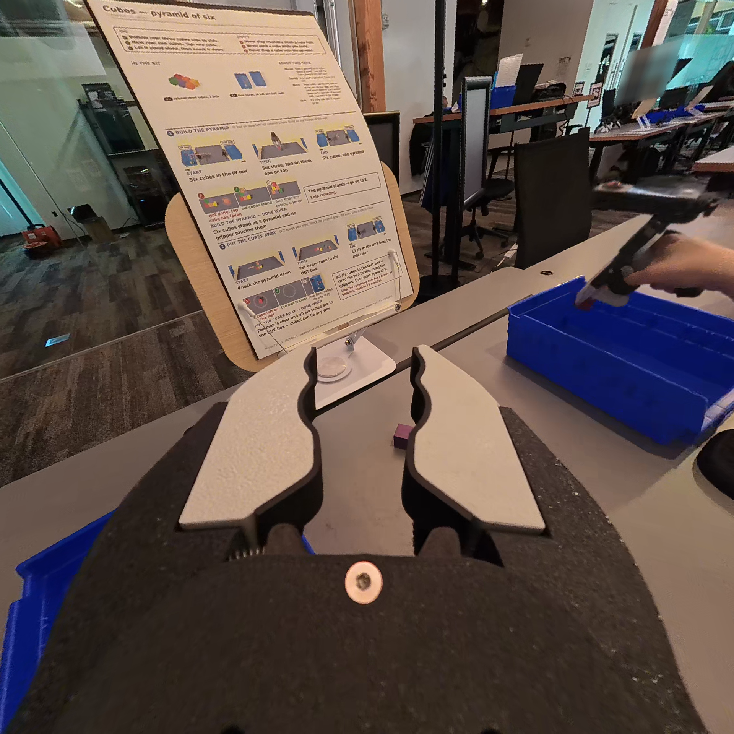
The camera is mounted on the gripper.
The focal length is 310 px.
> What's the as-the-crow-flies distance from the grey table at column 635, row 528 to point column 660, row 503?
52 millimeters.
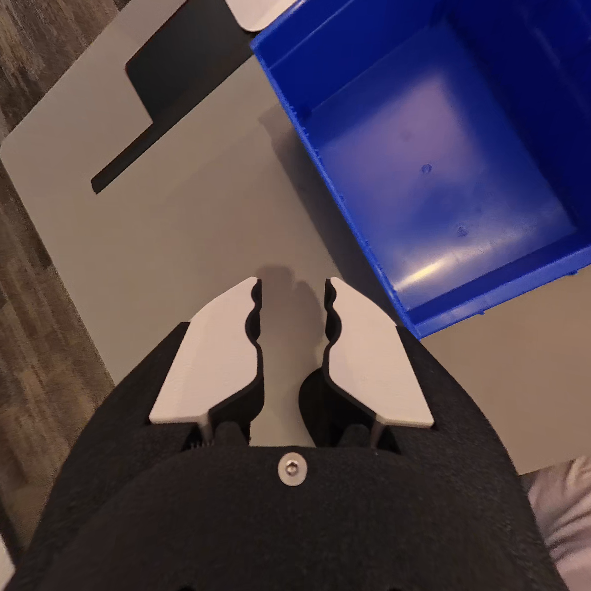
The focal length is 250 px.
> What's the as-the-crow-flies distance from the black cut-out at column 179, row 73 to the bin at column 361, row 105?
249 millimeters.
